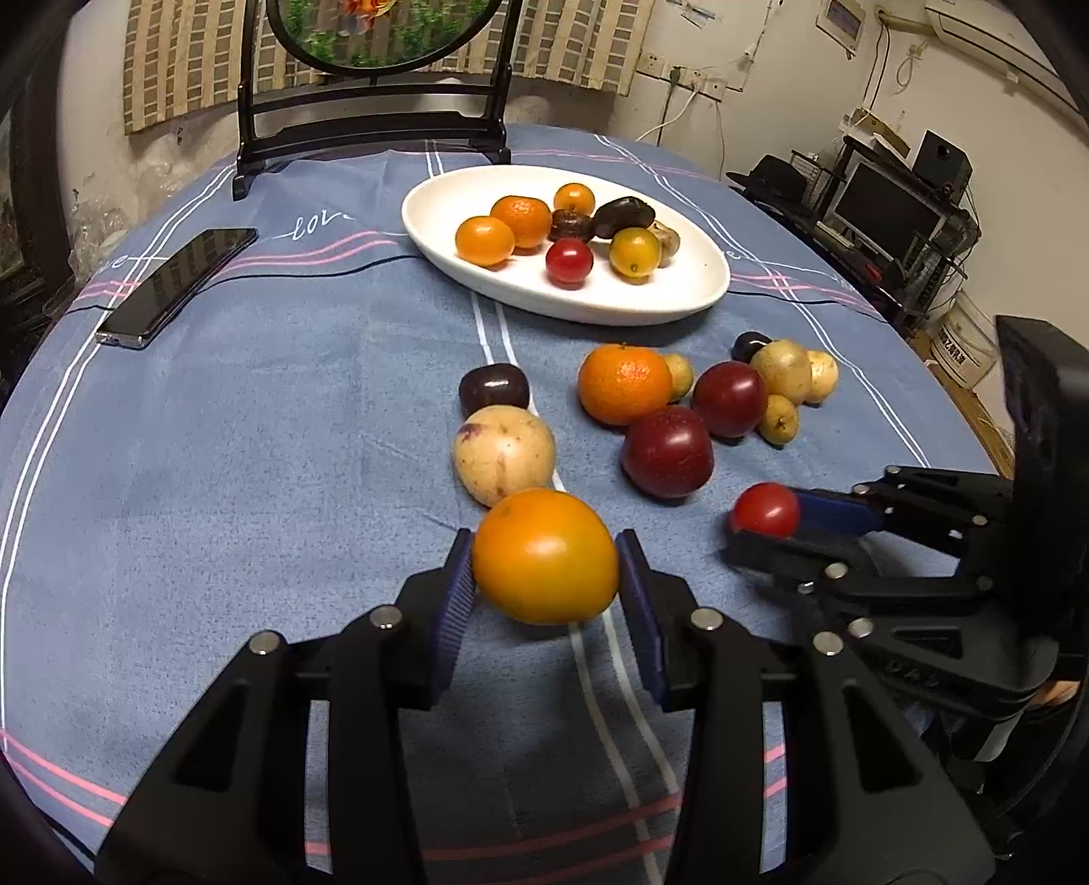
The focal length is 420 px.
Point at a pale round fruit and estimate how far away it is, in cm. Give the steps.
Position in the image: (504, 454)
Edges: (455, 469), (552, 435)
Apparent size = sqrt((552 - 455)**2 + (469 - 435)**2) = 103 px
Real size ~ 3.9 cm
Distance from the camera = focal length * real size / apparent size = 420 * 3.9 / 103 = 15.9 cm
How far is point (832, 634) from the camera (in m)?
0.064
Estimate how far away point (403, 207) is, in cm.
25.2
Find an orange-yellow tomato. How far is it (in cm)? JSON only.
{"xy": [544, 555], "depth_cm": 9.8}
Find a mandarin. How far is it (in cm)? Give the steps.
Position in the image: (625, 383)
Edges: (576, 385), (672, 385)
Apparent size = 672 - 576 = 96 px
Real size ~ 4.4 cm
Distance from the camera = focal length * real size / apparent size = 420 * 4.4 / 96 = 19.3 cm
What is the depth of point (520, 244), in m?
0.277
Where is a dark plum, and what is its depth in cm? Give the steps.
Position in the image: (493, 389)
Edges: (458, 394), (528, 384)
Apparent size = sqrt((528 - 458)**2 + (394 - 384)**2) = 71 px
Real size ~ 3.1 cm
Distance from the camera = focal length * real size / apparent size = 420 * 3.1 / 71 = 18.3 cm
